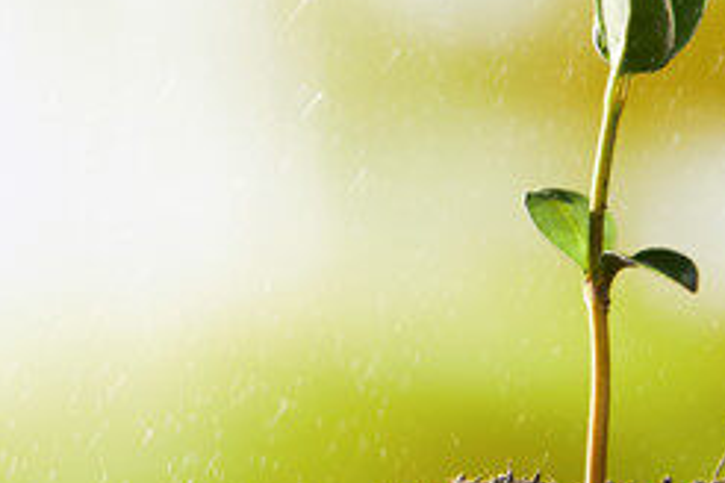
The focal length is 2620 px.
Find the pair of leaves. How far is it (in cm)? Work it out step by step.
Location: (576, 240)
Edges: (529, 204), (697, 284)
Size in pixels = √((697 − 529)² + (284 − 204)²) = 186 px
Physical size ≈ 2.8 cm
Depth = focal length × physical size ÷ size in pixels = 2620 × 2.8 ÷ 186 = 39.4 cm
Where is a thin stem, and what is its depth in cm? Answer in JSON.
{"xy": [602, 313], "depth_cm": 39.8}
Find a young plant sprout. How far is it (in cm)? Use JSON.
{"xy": [629, 45], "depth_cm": 39.0}
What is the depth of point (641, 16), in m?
0.388
